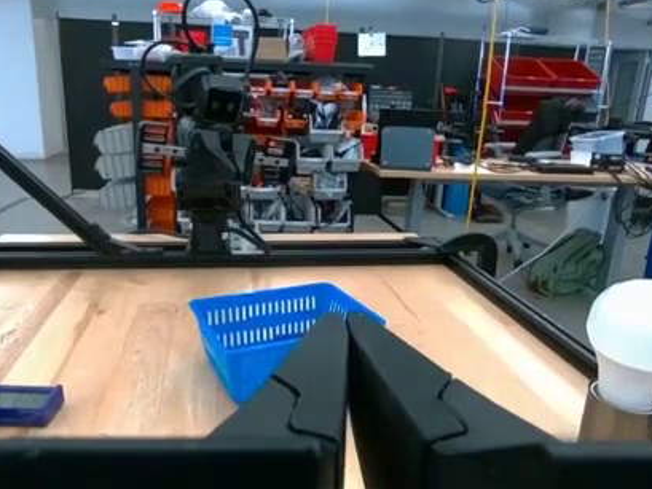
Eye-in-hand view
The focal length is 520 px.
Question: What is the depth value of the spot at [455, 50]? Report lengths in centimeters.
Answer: Estimated at 379.0 cm.

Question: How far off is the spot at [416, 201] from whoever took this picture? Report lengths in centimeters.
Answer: I'd estimate 264.1 cm.

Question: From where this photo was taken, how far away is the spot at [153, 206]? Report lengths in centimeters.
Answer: It's roughly 253.0 cm from the lens.

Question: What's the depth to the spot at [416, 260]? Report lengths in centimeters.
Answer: Maybe 80.0 cm.

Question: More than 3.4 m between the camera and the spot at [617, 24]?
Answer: yes

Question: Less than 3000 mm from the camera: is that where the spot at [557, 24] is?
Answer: no

